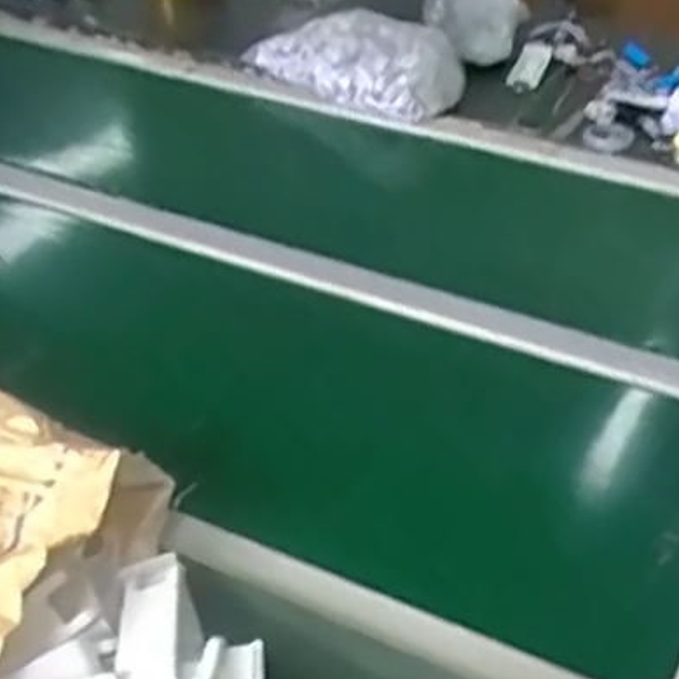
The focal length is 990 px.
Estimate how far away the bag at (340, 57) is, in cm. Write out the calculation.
Endpoints: (252, 45), (460, 100)
Real size ≈ 28.3 cm
Size in pixels = √((460 − 252)² + (100 − 45)²) = 215 px
Distance = focal length × real size ÷ size in pixels = 990 × 28.3 ÷ 215 = 130.3 cm
